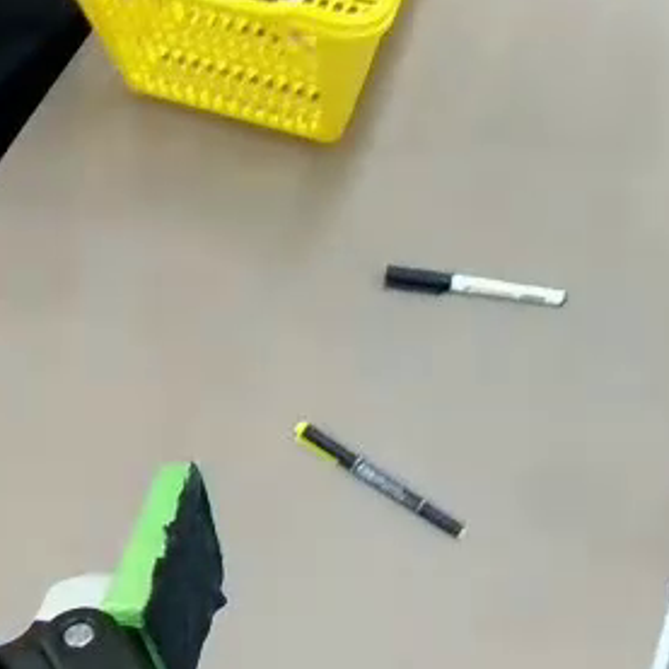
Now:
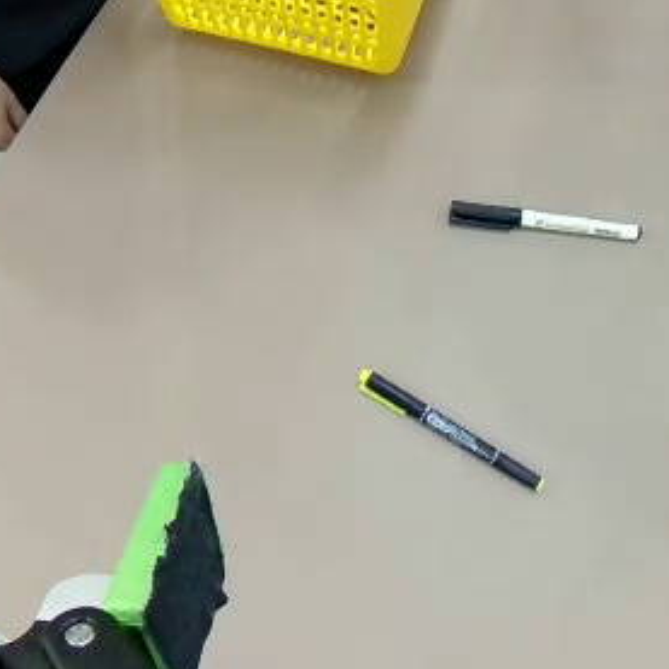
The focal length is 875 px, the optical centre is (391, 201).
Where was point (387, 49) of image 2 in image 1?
[331, 121]
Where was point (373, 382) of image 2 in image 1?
[308, 434]
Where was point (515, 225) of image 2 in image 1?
[445, 290]
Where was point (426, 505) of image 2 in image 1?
[354, 549]
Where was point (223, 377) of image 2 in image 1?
[169, 425]
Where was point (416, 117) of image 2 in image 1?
[357, 184]
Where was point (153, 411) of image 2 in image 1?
[104, 455]
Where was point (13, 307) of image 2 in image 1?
out of view
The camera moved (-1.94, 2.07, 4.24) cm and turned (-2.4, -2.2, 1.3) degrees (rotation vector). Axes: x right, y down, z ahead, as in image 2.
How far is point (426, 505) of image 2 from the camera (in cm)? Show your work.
Match in image 1: (354, 549)
Lens distortion: too large to triangulate
Estimated depth ≈ 51.6 cm
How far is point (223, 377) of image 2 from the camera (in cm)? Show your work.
Match in image 1: (169, 425)
Lens distortion: too large to triangulate
Estimated depth ≈ 55.0 cm
